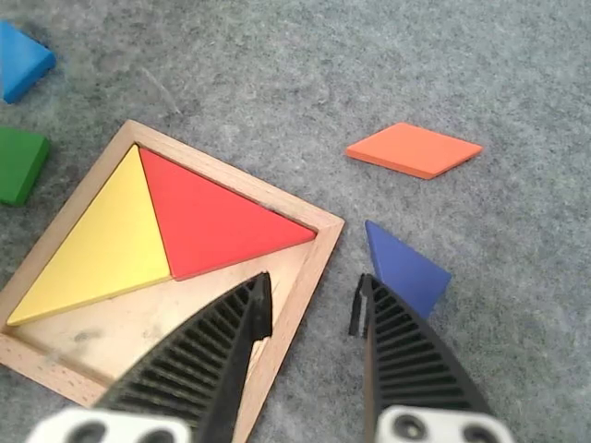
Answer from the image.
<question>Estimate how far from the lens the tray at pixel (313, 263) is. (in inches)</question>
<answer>8 inches</answer>
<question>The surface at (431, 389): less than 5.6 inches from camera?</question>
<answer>yes</answer>
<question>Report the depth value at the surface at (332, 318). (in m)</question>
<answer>0.20 meters</answer>
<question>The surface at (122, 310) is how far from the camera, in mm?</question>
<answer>192 millimeters</answer>
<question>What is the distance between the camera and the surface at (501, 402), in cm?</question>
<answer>20 centimeters</answer>
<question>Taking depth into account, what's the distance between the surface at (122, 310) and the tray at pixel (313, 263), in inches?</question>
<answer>4 inches</answer>
